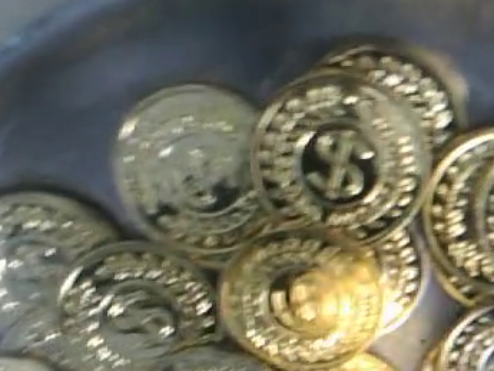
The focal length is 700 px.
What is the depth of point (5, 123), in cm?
13.4
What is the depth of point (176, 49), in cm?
13.0
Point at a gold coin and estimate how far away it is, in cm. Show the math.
Pixel: (302, 295)
Edge pixels: (221, 308), (381, 291)
Size in the image = sqrt((381 - 221)^2 + (308 - 291)^2) = 161 px
Physical size: about 3.4 cm
Distance = focal length * physical size / size in the image = 700 * 3.4 / 161 = 14.8 cm
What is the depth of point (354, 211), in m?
0.140
